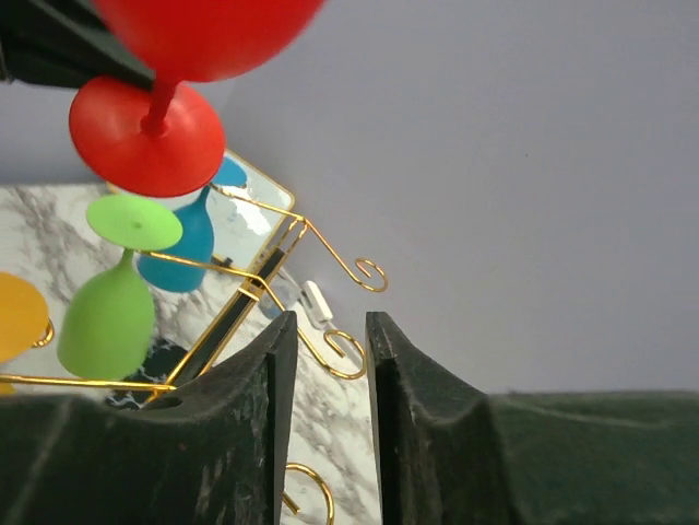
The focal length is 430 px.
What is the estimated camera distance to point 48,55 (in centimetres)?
21.2

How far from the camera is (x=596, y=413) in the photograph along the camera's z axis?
33 millimetres

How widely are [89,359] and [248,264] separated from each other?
0.440 metres

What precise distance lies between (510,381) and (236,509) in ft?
2.536

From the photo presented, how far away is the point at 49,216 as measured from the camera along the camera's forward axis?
673 millimetres

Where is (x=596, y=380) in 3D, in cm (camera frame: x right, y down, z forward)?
(39.9, 18.8, 69.2)

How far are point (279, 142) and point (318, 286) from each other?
1.027ft

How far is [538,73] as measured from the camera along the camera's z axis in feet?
2.131

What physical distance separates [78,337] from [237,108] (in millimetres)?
683

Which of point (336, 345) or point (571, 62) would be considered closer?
point (571, 62)

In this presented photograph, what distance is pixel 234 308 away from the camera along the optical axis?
36.0 centimetres

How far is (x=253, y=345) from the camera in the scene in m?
0.109

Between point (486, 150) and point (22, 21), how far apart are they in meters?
0.639

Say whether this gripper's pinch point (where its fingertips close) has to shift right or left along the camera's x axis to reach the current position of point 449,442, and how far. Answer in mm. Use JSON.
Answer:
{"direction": "right", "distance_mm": 17}

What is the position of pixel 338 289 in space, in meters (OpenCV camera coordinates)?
(-0.028, 0.052, 0.901)

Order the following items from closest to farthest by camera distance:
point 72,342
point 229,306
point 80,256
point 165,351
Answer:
point 229,306
point 72,342
point 165,351
point 80,256

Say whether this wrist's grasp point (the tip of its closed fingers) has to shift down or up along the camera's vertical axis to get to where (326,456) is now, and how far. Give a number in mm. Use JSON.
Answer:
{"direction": "down", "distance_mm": 275}

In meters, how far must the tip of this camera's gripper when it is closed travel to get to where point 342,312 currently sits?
0.762

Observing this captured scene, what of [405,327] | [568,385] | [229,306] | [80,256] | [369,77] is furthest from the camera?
[405,327]

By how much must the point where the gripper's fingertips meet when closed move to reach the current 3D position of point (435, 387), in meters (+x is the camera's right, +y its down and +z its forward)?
(0.023, 0.005, -0.069)

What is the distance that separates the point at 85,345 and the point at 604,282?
0.692 metres

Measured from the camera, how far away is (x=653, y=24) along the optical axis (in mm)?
572

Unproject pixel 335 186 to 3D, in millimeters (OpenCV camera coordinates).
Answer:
(-31, -155, 857)

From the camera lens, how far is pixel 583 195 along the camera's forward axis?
2.141 feet

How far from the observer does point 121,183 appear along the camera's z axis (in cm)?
20.8

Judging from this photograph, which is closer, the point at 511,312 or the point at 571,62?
the point at 571,62

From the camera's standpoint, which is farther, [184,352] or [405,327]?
[405,327]
